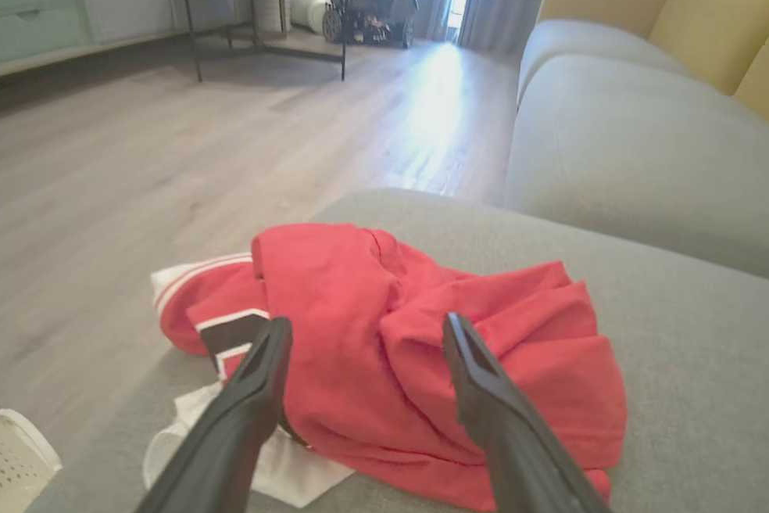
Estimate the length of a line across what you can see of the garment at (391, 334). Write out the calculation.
Actual size ≈ 12.6 cm
Edge pixels: (367, 473), (408, 246)
Size in the image = √((408 − 367)² + (473 − 246)²) = 231 px
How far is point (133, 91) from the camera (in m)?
1.642
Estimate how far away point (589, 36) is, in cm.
158.5
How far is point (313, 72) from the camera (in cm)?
209.1
